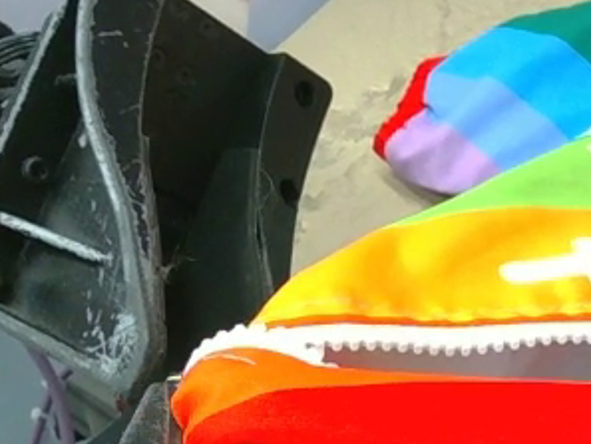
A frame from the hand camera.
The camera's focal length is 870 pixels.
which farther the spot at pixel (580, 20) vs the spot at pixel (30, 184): the spot at pixel (580, 20)
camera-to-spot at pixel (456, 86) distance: 48.1 centimetres
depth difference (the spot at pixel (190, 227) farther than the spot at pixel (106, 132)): 3.8 centimetres
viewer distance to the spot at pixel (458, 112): 47.0 centimetres
